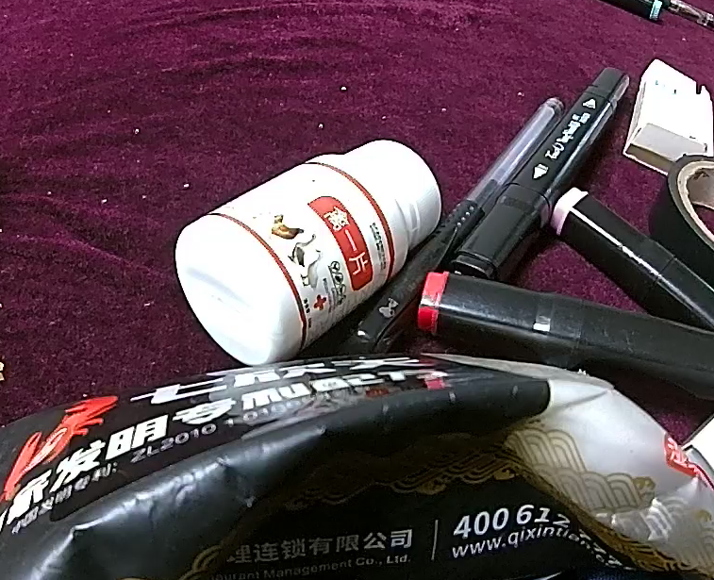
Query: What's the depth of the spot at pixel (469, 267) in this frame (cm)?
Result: Maybe 13.7 centimetres.
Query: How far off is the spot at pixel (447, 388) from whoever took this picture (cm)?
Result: About 7.7 centimetres from the camera.
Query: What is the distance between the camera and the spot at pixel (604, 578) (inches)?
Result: Maybe 3.6 inches.
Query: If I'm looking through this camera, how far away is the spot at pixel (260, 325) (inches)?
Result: 4.3 inches or so.
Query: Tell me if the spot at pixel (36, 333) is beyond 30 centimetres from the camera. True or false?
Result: false
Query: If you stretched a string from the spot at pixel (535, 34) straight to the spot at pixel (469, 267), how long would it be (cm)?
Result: Somewhere around 17.7 centimetres.
